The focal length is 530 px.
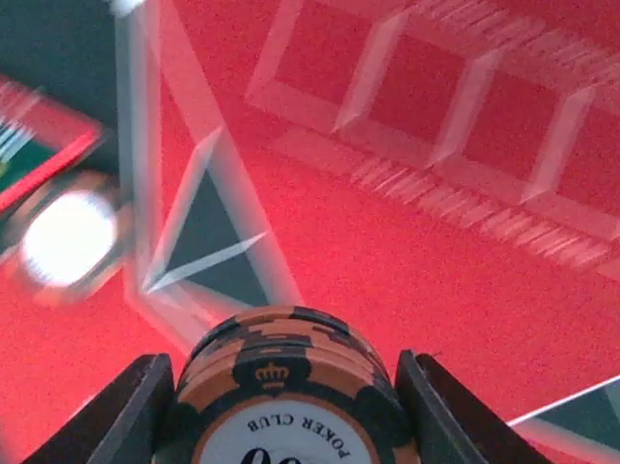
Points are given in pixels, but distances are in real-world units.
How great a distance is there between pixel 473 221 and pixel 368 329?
5.6 cm

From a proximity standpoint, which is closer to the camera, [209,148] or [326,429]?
[326,429]

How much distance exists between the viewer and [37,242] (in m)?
0.176

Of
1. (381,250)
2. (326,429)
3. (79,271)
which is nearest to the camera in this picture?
(326,429)

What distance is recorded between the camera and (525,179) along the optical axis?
199 millimetres

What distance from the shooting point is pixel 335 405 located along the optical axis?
0.079 m

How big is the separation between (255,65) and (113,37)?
0.053 m

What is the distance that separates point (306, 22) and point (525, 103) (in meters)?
0.086

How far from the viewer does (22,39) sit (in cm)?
18.3

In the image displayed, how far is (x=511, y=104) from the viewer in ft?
0.645

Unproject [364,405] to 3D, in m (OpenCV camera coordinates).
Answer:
(0.008, 0.025, 0.079)

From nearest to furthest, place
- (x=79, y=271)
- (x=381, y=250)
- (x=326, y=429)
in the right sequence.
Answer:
(x=326, y=429), (x=79, y=271), (x=381, y=250)

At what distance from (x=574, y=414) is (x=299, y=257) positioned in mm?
119

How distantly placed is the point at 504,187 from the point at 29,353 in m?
0.187

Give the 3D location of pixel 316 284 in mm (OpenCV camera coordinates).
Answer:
(2, 19, 197)

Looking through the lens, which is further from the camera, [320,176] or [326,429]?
[320,176]

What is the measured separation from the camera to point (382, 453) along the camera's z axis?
0.264 ft

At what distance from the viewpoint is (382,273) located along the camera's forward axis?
19.9cm

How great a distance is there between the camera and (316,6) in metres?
0.189

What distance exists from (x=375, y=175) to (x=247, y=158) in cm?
4.8

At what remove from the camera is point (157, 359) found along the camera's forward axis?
0.090 metres

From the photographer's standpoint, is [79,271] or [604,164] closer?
[79,271]

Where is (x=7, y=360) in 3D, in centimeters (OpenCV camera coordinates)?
(-11.3, 4.8, 19.2)
